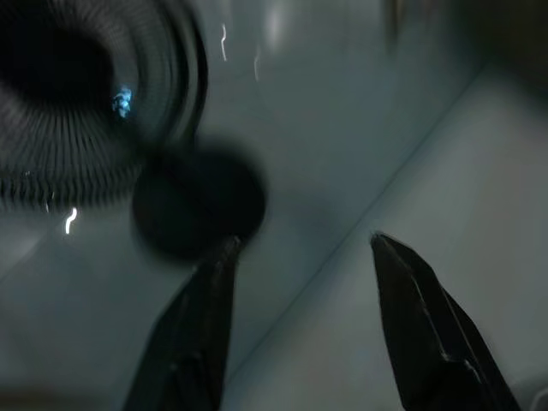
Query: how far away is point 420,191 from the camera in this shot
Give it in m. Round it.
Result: 0.80 m
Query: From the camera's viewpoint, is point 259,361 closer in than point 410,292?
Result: no
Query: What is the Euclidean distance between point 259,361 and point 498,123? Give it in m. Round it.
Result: 0.79 m
